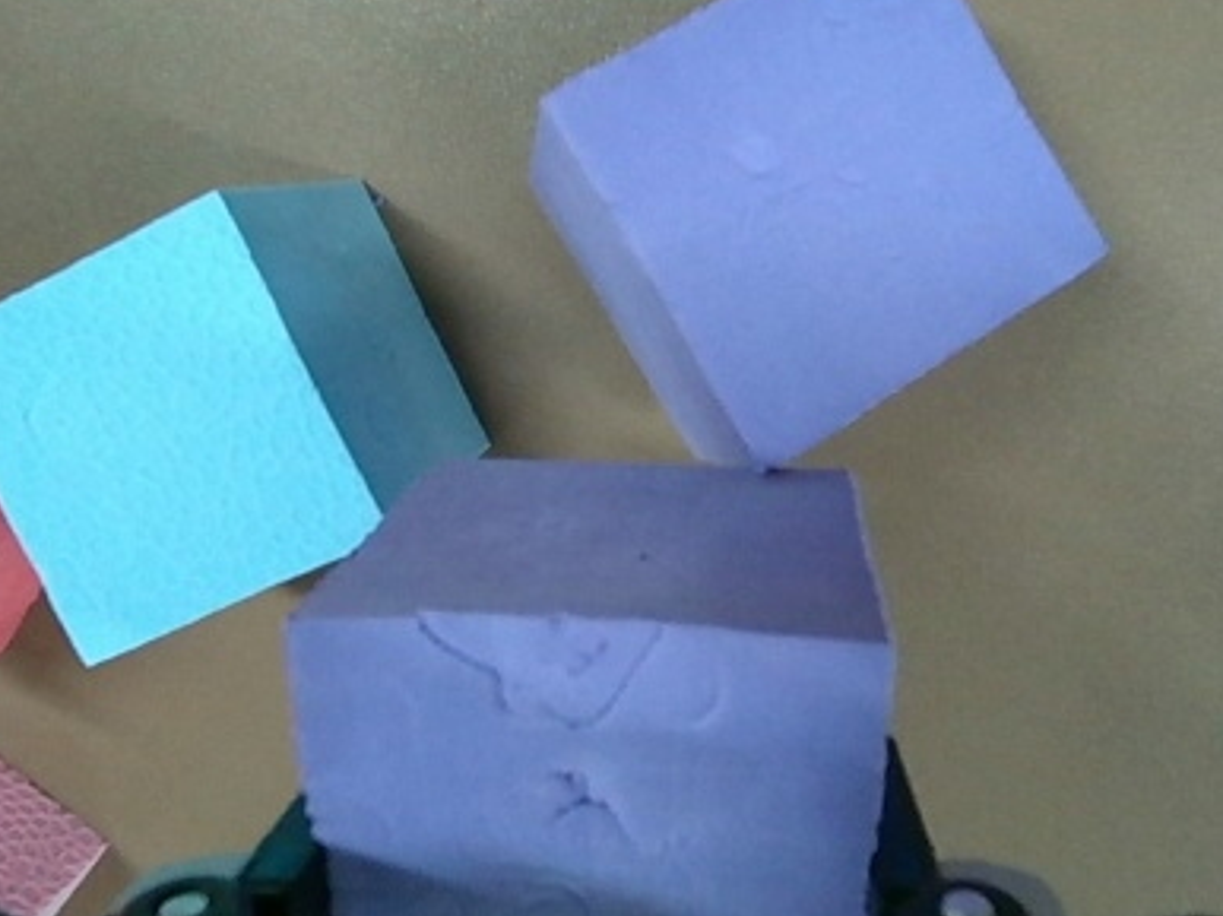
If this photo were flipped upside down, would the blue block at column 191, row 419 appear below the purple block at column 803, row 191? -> No
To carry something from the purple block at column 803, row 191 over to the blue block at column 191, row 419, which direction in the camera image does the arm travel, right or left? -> Left
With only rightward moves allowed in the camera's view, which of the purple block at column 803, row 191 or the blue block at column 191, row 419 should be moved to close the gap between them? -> The blue block
